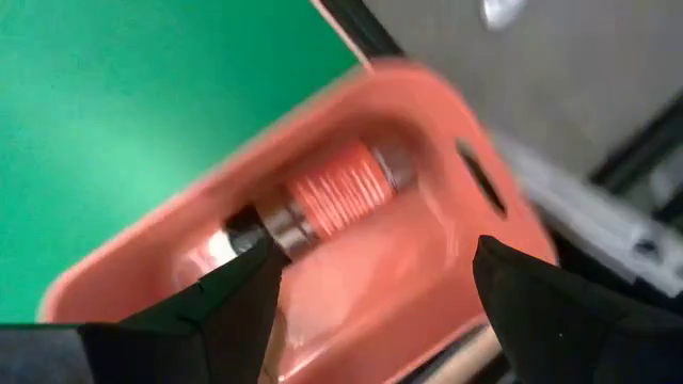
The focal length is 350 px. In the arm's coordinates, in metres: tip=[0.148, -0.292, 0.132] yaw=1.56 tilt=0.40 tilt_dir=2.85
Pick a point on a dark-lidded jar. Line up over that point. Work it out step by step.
Dark-lidded jar: at (332, 197)
Spot straight below the gripper: (345, 235)
Error right in the picture ≈ -0.008 m
Error up in the picture ≈ 0.021 m
Picture right, in the arm's axes = (cos(yaw), sin(yaw)) = (cos(1.56), sin(1.56)) = (0.011, 1.000)
Picture up, in the arm's axes = (-sin(yaw), cos(yaw)) = (-1.000, 0.011)
Move = error right · picture right + error up · picture up = -0.008 · (0.011, 1.000) + 0.021 · (-1.000, 0.011) = (-0.021, -0.008) m
New position = tip + move = (0.148, -0.292) + (-0.021, -0.008) = (0.127, -0.300) m
Length of the move = √((-0.021)² + (-0.008)²) = 0.022 m
Already lined up (within 0.02 m)? 0.022 ≥ 0.02, so no
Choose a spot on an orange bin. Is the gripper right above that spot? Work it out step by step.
Orange bin: at (428, 96)
Spot straight below the gripper: (345, 235)
Error right in the picture ≈ 0.035 m
Error up in the picture ≈ 0.067 m
Picture right, in the arm's axes = (cos(yaw), sin(yaw)) = (cos(1.56), sin(1.56)) = (0.011, 1.000)
Picture up, in the arm's axes = (-sin(yaw), cos(yaw)) = (-1.000, 0.011)
Move = error right · picture right + error up · picture up = 0.035 · (0.011, 1.000) + 0.067 · (-1.000, 0.011) = (-0.067, 0.036) m
New position = tip + move = (0.148, -0.292) + (-0.067, 0.036) = (0.081, -0.256) m
Length of the move = √((-0.067)² + 0.036²) = 0.076 m
Lined up (within 0.02 m)? 0.076 ≥ 0.02, so no
